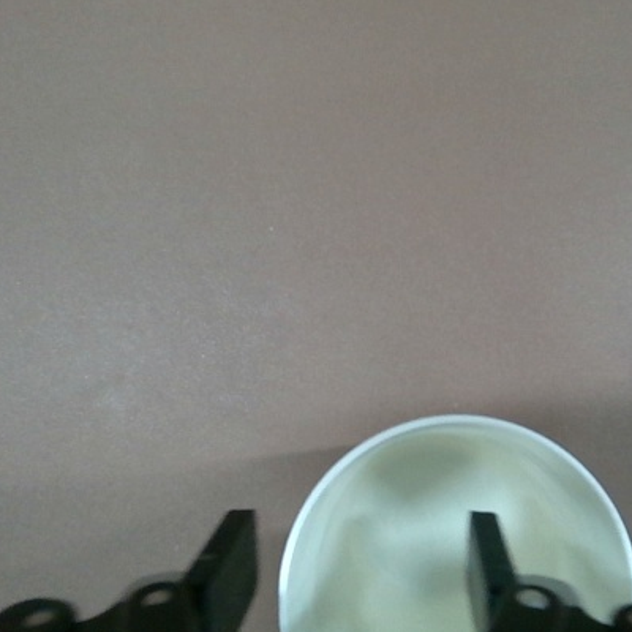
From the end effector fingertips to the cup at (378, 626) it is 3.6 centimetres.
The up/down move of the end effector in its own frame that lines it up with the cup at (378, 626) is 3.0 centimetres down.
